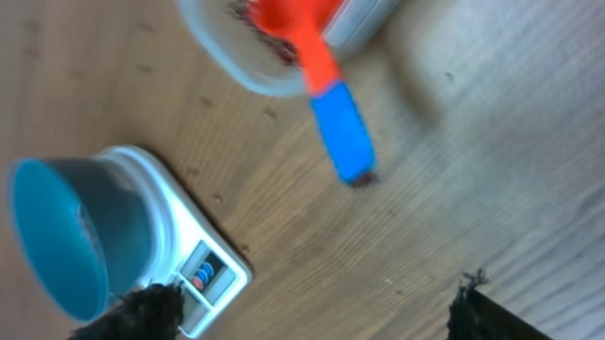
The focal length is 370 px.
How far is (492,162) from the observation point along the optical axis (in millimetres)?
220

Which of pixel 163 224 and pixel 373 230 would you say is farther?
pixel 163 224

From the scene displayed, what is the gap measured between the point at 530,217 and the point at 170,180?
31.8 centimetres

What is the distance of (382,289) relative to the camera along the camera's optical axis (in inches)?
11.27

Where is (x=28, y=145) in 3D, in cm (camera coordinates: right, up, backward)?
(-41.7, 3.7, -57.3)

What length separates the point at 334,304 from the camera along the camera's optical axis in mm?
317

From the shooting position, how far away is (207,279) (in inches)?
14.79

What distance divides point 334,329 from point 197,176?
0.20 meters

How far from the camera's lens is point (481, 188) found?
22.7cm

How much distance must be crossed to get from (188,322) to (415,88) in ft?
1.16

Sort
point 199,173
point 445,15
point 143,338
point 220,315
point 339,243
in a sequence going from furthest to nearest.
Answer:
point 220,315
point 199,173
point 339,243
point 445,15
point 143,338

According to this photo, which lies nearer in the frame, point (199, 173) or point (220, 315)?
point (199, 173)

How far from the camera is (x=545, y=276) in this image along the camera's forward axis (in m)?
0.22

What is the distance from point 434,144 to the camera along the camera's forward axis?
23.7 cm

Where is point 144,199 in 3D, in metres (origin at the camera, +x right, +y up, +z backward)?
(-0.155, -0.029, -0.366)

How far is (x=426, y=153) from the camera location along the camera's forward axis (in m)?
0.24

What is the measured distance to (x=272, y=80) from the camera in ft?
0.70

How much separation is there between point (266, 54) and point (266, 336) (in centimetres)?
28.2

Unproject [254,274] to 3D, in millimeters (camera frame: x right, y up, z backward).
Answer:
(-47, -103, -363)

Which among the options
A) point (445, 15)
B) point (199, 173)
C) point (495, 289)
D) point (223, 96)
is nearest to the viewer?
point (445, 15)

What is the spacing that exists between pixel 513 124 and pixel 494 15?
6.3 centimetres

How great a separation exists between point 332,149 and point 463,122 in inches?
4.07

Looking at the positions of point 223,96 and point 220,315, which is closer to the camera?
point 223,96
